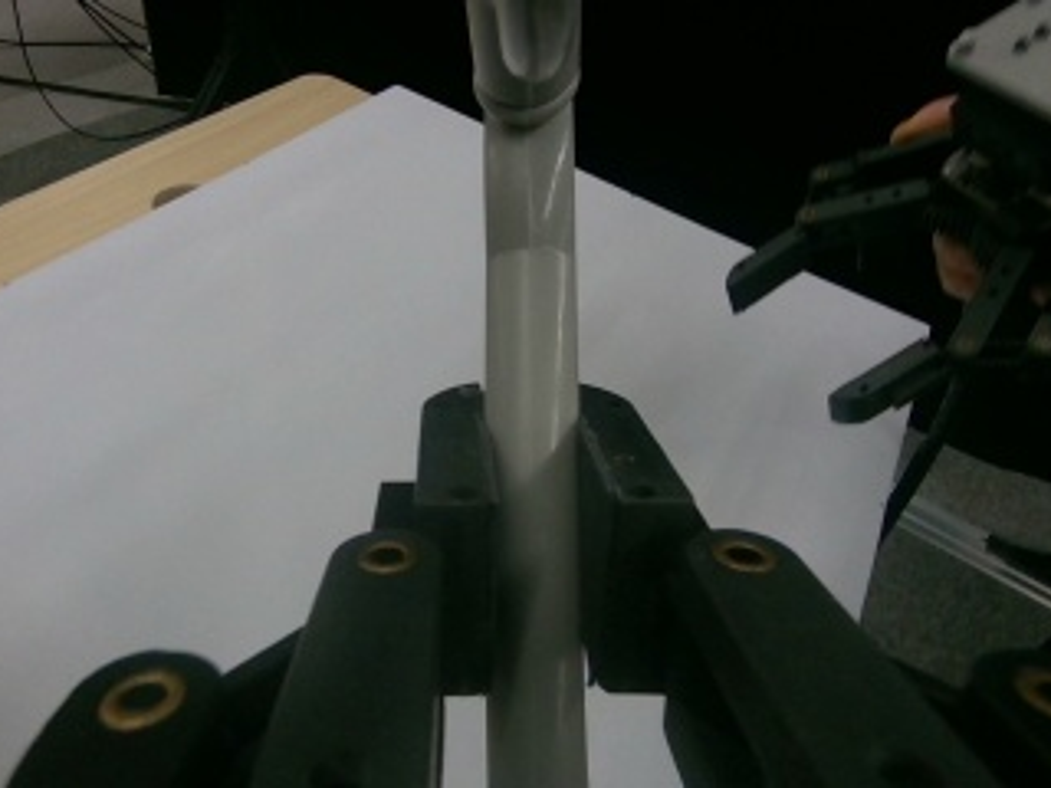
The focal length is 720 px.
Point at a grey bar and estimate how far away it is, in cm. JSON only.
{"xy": [533, 329], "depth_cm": 10.6}
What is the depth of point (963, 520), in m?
1.281
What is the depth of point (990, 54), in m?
0.244
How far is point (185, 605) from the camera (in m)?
0.311
